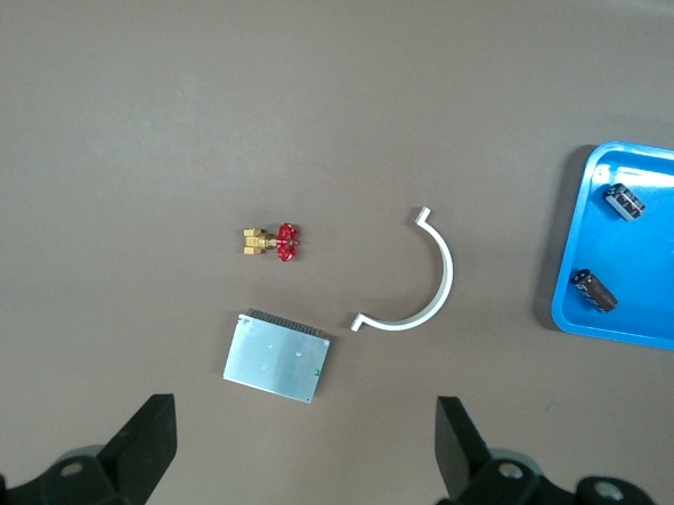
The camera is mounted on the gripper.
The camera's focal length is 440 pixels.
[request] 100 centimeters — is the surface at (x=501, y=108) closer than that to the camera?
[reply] Yes.
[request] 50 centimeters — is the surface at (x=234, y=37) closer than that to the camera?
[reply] No.
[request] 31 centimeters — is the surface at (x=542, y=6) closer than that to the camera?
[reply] No.
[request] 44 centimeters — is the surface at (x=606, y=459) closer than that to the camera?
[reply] No.
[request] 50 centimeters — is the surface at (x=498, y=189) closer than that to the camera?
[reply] No.
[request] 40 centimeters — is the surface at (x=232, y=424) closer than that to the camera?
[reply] No.
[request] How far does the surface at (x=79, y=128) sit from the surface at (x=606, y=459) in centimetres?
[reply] 91.4 centimeters.
